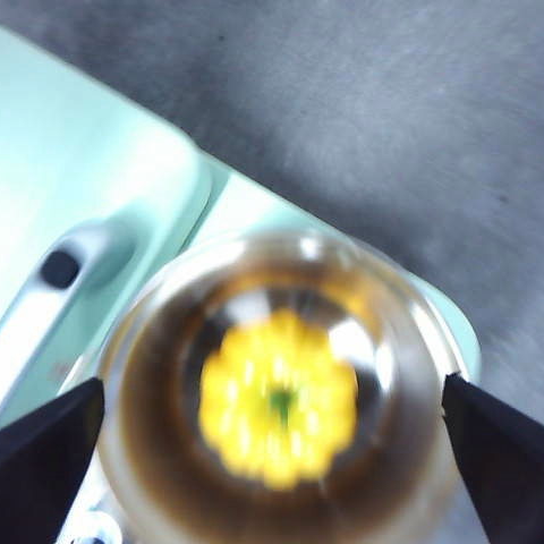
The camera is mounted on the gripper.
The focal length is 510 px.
[INFO] the pumpkin at column 278, row 399 fingertip range: 11.6 cm.
